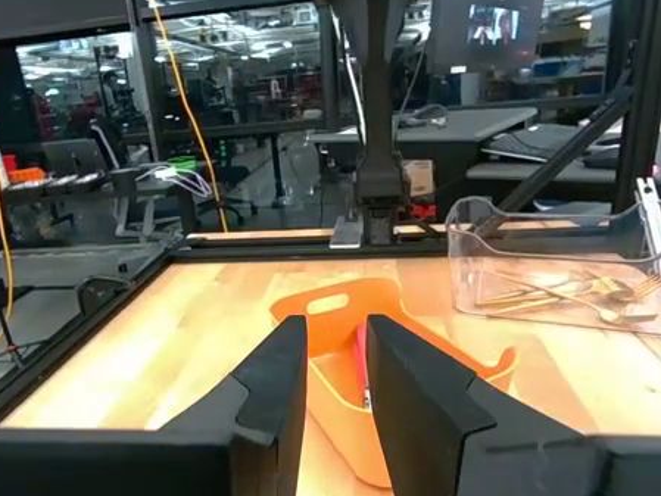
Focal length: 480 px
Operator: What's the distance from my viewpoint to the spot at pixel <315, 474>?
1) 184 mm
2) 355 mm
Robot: 2)
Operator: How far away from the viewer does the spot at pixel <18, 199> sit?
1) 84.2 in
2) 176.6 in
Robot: 1)
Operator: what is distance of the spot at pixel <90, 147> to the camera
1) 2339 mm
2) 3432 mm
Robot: 1)
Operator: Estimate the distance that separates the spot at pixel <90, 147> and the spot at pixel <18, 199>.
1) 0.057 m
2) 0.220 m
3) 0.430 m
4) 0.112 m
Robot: 3)
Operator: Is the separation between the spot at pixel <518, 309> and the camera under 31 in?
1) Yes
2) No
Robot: 1)
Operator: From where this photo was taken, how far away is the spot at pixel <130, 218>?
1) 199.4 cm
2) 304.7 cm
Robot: 2)
